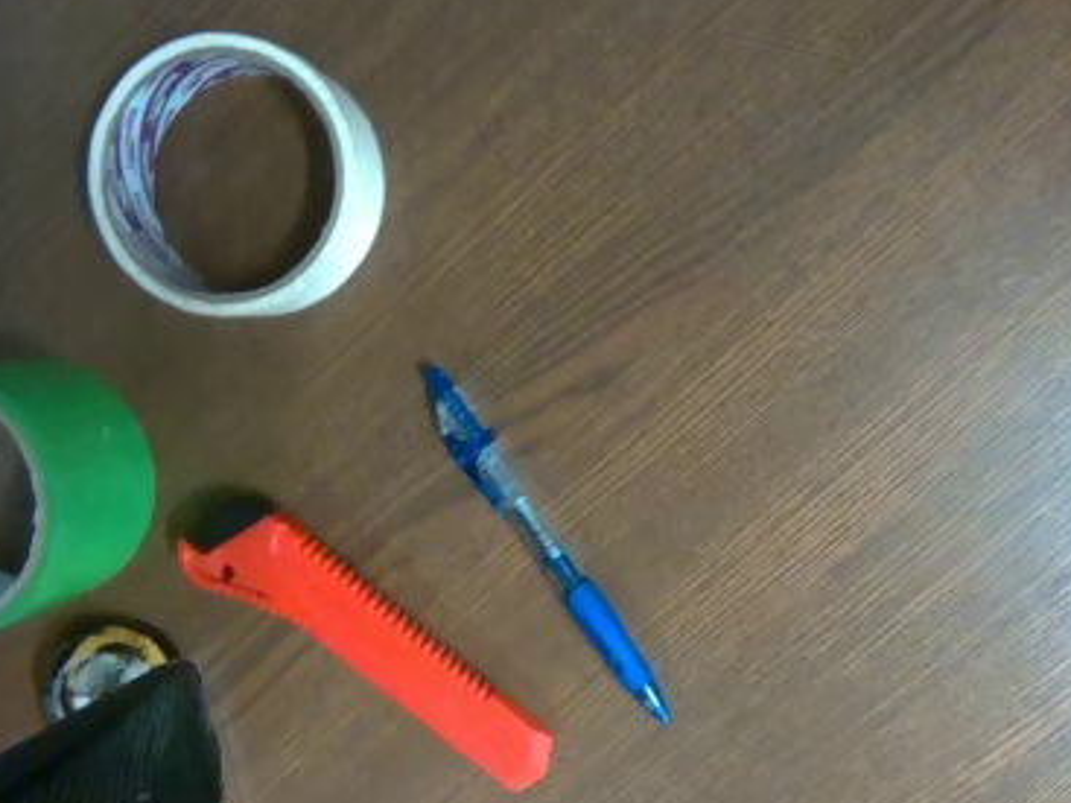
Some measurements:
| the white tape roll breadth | 94 millimetres |
